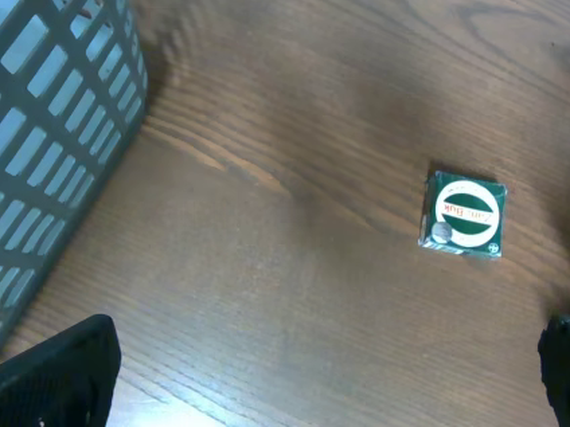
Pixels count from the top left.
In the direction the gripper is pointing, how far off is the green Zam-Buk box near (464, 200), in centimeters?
About 25.4 centimeters, forward only.
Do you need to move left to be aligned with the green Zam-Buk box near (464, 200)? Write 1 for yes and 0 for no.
0
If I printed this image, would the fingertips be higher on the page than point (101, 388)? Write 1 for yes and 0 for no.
1.
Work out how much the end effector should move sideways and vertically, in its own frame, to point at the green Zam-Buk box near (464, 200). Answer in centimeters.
It's 11.7 centimeters to the right and 10.0 centimeters down.
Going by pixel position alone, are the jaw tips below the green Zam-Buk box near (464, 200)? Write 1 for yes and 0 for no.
1.
